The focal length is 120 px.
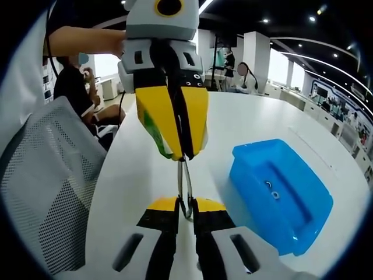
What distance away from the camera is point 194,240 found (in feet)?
0.349

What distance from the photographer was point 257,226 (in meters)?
0.111

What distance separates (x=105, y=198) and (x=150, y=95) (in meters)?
0.162

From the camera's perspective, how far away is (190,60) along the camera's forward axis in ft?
0.316

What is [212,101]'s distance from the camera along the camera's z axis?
50.9 cm

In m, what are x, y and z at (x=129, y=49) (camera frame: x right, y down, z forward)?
(-0.054, -0.087, 0.080)

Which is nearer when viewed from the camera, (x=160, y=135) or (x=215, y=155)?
(x=160, y=135)

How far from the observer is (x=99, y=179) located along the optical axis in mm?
164

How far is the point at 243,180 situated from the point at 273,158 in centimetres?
10.8

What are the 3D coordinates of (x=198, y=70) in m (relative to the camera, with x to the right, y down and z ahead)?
(0.009, -0.062, 0.094)

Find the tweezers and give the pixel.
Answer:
(185,181)

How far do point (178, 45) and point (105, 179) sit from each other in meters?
0.217

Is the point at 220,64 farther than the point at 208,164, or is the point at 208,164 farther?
the point at 220,64

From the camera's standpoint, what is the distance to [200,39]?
289.7 centimetres

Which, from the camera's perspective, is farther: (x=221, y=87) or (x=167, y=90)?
(x=221, y=87)

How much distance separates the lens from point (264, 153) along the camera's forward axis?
188mm

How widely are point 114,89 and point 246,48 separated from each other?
15.277 feet

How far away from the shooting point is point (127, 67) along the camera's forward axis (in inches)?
2.87
